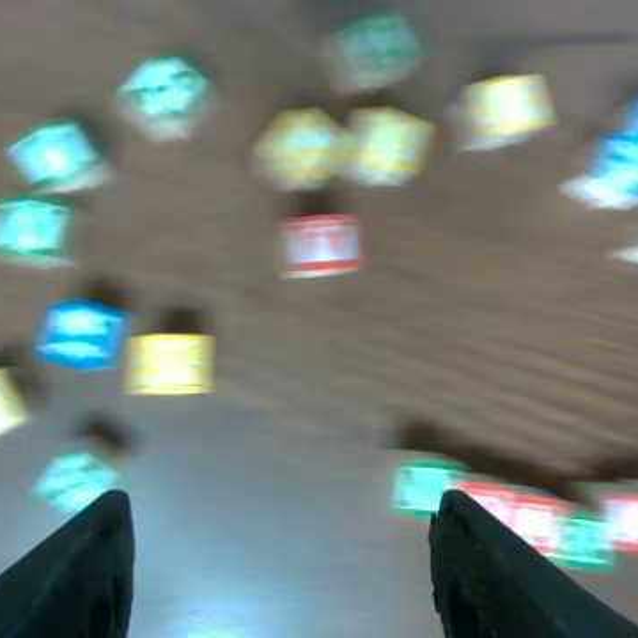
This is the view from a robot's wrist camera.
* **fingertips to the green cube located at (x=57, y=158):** 25.8 cm
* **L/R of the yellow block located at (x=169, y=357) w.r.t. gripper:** Left
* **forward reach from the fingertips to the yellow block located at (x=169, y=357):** 18.6 cm
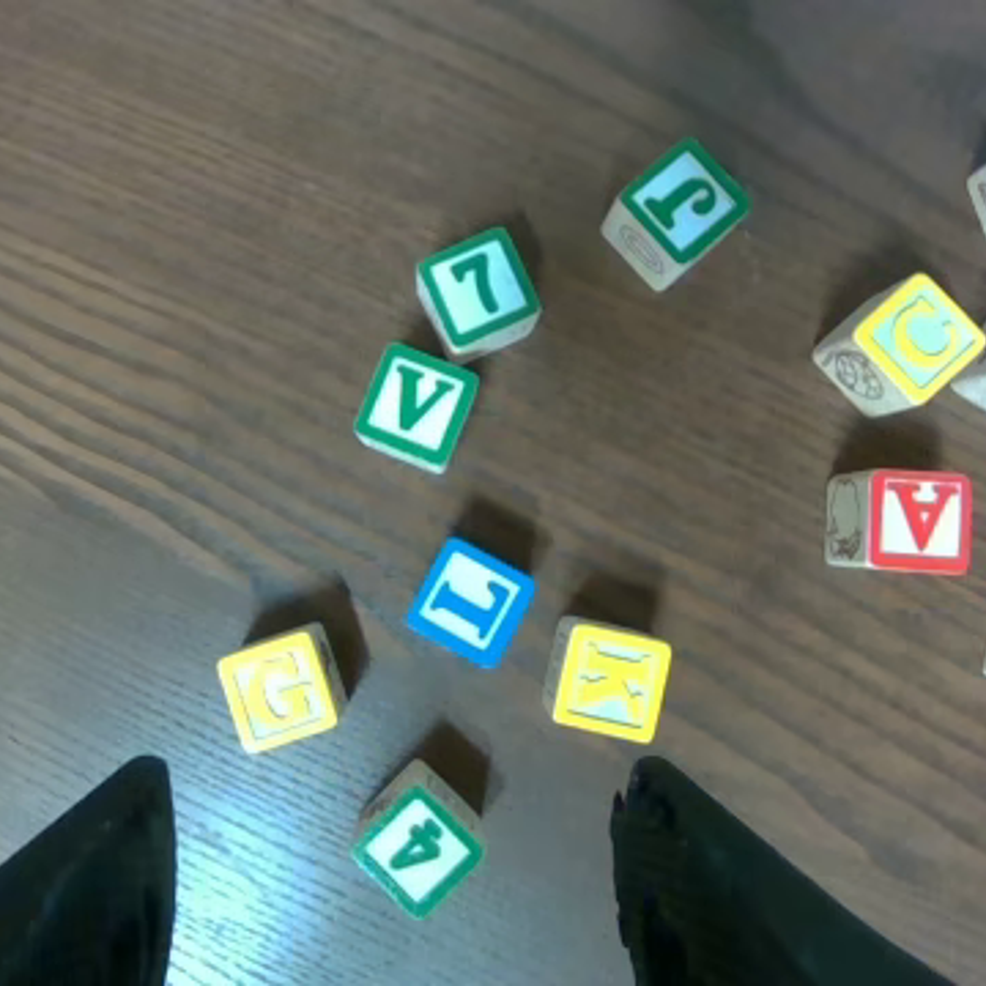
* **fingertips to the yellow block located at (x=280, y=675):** 17.5 cm
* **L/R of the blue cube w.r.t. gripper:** Right
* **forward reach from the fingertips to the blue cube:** 15.3 cm
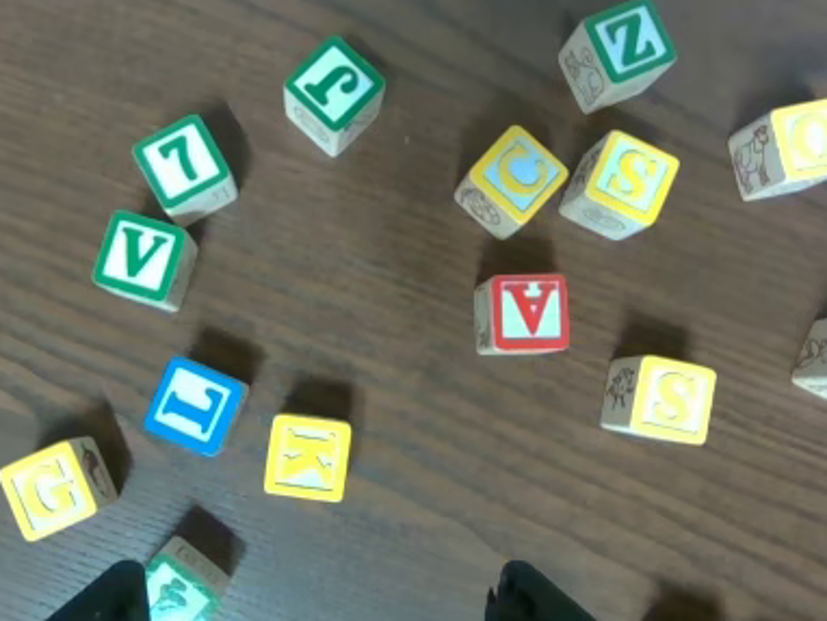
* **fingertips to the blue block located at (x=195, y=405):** 17.7 cm
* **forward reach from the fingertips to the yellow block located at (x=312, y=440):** 15.4 cm
